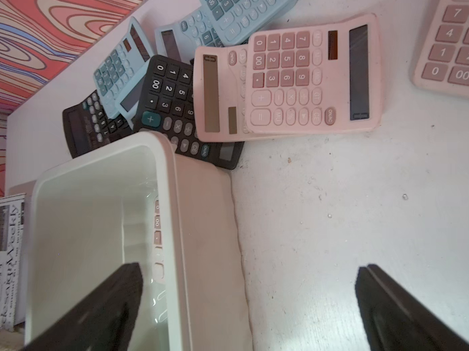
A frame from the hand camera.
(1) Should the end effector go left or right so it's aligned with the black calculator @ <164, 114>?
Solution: left
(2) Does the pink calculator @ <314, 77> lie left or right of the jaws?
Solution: right
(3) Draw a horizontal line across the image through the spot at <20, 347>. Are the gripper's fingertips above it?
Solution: yes
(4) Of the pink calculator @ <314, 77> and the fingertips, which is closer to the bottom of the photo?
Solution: the fingertips
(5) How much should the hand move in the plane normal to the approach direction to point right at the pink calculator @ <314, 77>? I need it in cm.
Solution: 6.7 right; 4.3 up
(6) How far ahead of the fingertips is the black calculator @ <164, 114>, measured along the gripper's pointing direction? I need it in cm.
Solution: 23.1
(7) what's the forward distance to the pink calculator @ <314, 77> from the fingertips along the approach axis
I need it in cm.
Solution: 20.1
